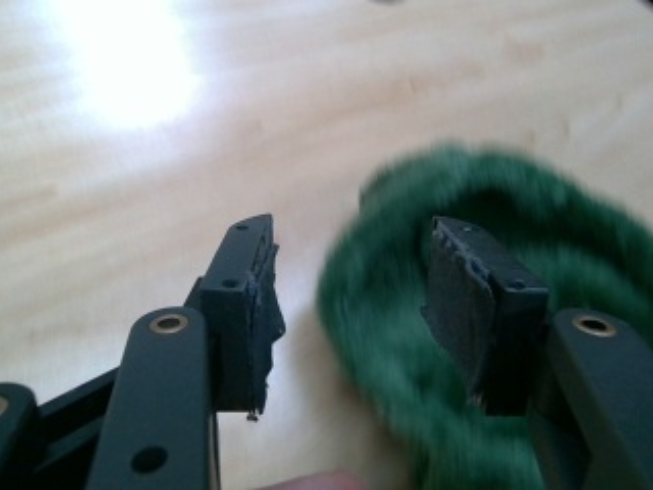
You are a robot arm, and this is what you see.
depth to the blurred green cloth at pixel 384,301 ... 0.149 metres
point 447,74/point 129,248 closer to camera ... Point 129,248
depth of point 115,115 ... 0.208 metres
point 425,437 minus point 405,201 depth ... -0.026 metres
